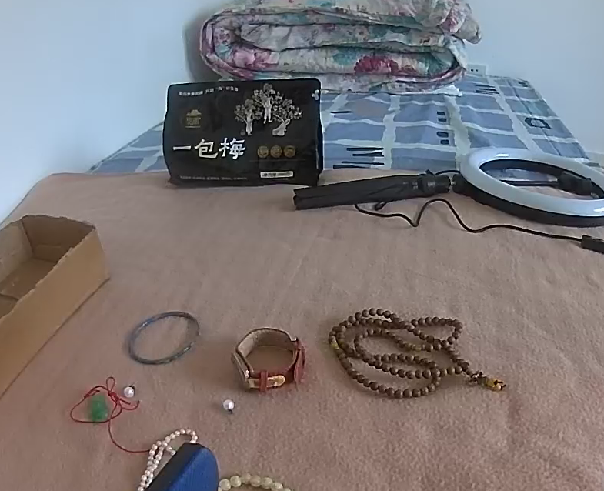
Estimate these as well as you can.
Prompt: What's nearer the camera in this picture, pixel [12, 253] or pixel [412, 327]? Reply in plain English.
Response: The nearer one is pixel [412, 327].

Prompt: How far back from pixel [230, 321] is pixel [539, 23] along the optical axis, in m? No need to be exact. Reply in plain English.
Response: Pixel [539, 23] is 0.97m farther back.

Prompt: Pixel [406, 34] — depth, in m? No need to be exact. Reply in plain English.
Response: The camera is 1.13m from pixel [406, 34].

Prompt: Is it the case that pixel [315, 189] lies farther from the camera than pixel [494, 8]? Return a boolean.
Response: False

